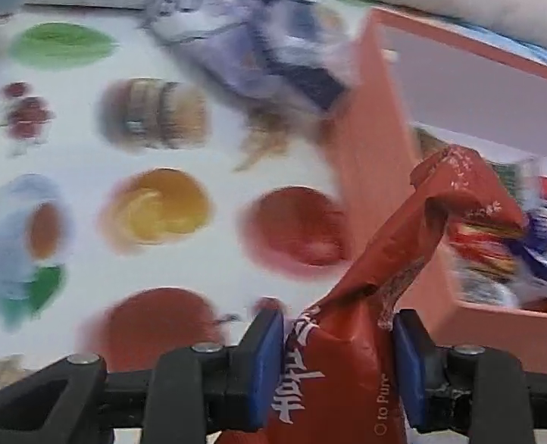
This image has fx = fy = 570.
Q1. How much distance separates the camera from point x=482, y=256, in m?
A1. 0.441 m

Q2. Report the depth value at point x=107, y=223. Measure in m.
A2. 0.399 m

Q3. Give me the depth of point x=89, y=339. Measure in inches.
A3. 13.2 in

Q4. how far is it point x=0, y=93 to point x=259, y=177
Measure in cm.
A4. 24.2 cm

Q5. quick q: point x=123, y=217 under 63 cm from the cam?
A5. yes

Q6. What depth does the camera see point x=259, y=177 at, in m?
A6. 0.477 m

